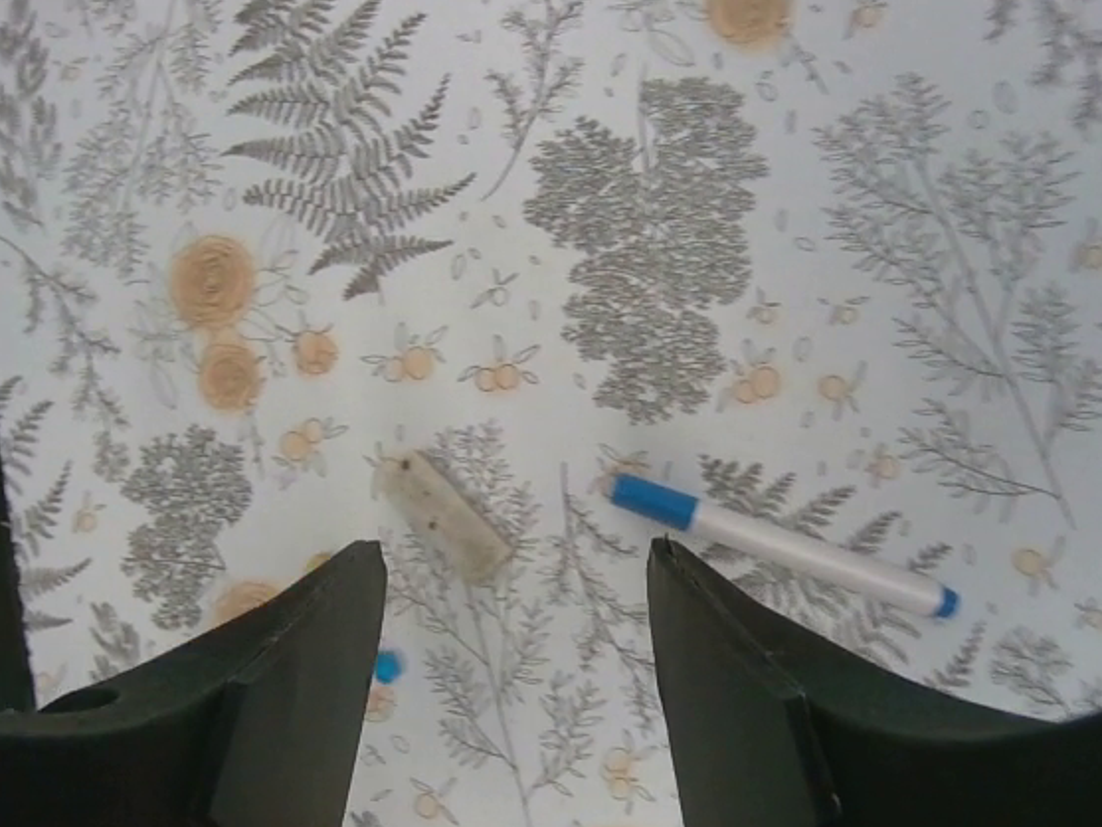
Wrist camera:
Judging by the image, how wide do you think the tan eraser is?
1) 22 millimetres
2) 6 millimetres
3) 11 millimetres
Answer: 1
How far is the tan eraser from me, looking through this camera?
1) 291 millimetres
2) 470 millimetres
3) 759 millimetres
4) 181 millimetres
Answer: 1
